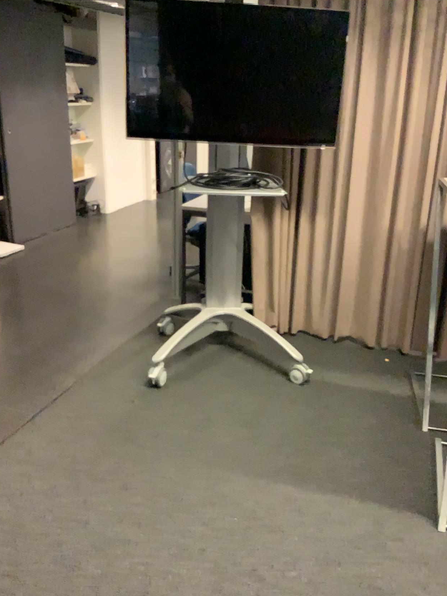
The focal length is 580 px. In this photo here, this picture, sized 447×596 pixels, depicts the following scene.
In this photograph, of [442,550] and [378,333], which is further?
[378,333]

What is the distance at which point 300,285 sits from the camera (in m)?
3.56

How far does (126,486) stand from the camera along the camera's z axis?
229 centimetres

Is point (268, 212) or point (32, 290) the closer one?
point (268, 212)

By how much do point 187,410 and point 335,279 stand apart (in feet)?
4.18

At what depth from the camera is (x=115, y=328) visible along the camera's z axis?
147 inches

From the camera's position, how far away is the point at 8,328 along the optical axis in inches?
145

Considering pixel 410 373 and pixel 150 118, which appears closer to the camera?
pixel 150 118

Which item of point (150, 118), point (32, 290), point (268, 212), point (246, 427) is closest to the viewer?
point (246, 427)

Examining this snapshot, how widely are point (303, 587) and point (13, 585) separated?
2.99 feet

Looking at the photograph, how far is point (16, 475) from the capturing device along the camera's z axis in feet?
7.65

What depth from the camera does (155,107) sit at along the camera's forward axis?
114 inches

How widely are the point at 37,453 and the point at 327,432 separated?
1.28 m

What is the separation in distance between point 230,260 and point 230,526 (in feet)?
5.33

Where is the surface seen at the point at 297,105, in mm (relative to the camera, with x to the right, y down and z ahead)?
(381, -987, 2913)

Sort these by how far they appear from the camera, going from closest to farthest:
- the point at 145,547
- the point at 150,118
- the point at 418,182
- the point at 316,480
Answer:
1. the point at 145,547
2. the point at 316,480
3. the point at 150,118
4. the point at 418,182

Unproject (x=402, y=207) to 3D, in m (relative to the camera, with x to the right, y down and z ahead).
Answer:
(1.02, -0.52, 3.25)

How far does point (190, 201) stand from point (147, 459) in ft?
4.82

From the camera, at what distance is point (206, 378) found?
10.2 feet

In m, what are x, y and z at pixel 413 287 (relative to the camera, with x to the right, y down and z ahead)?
(1.12, -0.06, 3.36)

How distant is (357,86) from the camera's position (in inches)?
123

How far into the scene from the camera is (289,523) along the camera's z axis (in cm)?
211

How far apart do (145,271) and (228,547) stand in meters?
3.17
